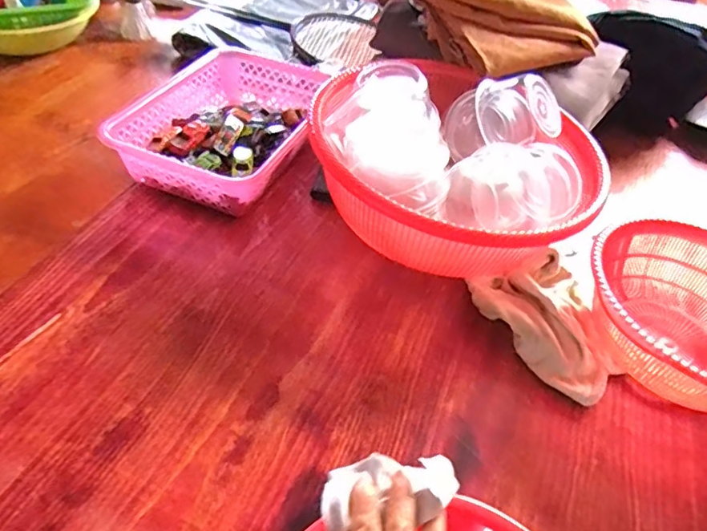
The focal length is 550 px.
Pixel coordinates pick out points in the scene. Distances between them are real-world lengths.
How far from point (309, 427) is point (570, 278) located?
0.351 metres

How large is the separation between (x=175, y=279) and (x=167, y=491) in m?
0.236

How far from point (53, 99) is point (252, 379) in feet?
1.999

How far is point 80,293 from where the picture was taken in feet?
1.889

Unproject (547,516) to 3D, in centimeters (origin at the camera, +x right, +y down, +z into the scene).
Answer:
(16.2, 21.1, 46.0)

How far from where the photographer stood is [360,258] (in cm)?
65.2

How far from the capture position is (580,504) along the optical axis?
47.1 centimetres

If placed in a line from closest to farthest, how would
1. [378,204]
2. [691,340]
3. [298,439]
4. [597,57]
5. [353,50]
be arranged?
[298,439] → [378,204] → [691,340] → [597,57] → [353,50]

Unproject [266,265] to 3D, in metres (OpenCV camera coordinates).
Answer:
(-0.101, 0.000, 0.635)

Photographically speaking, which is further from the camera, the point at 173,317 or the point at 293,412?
the point at 173,317

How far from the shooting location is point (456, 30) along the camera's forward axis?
30.22 inches

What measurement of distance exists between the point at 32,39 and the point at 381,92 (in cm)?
63.0

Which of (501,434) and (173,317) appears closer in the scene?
(501,434)

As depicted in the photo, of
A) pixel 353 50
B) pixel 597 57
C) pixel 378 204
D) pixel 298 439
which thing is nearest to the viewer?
pixel 298 439

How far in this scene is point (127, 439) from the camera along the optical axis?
47.2 cm

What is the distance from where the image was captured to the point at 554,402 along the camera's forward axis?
54.3cm

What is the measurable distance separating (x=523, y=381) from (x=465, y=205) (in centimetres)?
19.9

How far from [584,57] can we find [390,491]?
671mm

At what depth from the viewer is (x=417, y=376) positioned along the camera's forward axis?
54.6 cm

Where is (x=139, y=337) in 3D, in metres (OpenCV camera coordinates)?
(-0.213, 0.072, 0.547)

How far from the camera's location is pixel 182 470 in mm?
458

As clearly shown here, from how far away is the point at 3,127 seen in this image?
78.4cm

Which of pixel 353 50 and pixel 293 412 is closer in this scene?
pixel 293 412
